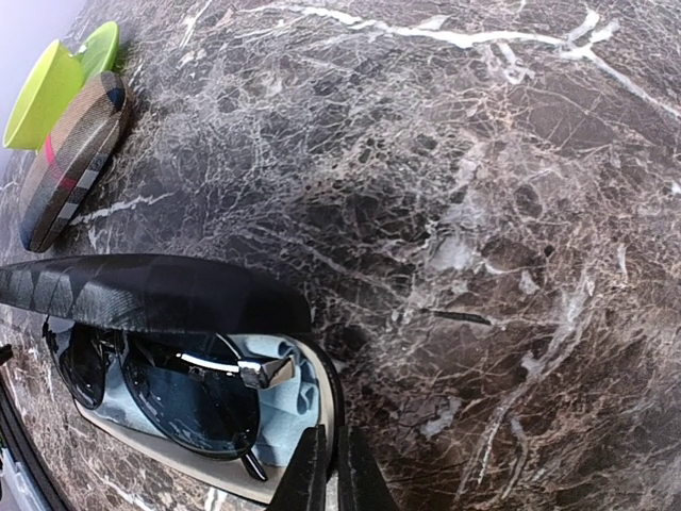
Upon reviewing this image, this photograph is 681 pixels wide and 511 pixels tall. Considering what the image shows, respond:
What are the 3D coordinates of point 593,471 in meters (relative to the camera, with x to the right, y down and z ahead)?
(0.076, 0.062, 0.074)

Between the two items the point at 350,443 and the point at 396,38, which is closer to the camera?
the point at 350,443

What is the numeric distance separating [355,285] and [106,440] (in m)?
0.177

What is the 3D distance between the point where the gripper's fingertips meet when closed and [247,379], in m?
0.030

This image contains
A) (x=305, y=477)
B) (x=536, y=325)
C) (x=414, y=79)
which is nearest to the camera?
(x=305, y=477)

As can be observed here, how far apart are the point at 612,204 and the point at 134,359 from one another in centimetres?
16.8

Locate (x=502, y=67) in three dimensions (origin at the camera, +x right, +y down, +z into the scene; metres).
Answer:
(0.061, -0.067, 0.109)

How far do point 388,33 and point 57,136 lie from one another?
22.2cm

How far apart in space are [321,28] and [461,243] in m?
0.121

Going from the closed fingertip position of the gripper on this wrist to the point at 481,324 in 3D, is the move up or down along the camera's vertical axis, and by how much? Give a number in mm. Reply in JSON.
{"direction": "up", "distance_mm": 32}

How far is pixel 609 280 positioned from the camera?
83 mm

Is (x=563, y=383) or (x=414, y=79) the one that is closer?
(x=563, y=383)

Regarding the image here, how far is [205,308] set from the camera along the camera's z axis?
2.70 inches

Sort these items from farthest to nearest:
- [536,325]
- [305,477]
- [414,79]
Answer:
[414,79]
[536,325]
[305,477]

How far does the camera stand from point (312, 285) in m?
0.126

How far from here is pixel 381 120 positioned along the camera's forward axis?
126mm

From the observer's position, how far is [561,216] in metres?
0.093

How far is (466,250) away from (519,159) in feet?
0.113

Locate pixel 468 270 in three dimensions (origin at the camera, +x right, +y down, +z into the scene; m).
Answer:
(0.041, 0.004, 0.103)

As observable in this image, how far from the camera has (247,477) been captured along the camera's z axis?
10.6 centimetres

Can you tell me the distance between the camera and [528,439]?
0.279ft

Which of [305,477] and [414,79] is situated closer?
[305,477]

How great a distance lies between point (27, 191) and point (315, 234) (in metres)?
0.245

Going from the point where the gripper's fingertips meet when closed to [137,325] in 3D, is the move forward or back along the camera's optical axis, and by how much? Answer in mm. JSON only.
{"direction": "back", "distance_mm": 30}

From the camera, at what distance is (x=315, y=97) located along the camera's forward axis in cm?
14.2

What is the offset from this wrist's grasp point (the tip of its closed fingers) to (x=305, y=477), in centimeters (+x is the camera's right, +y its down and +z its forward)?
(-0.6, -0.5, -2.6)

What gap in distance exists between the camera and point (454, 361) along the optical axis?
10.0cm
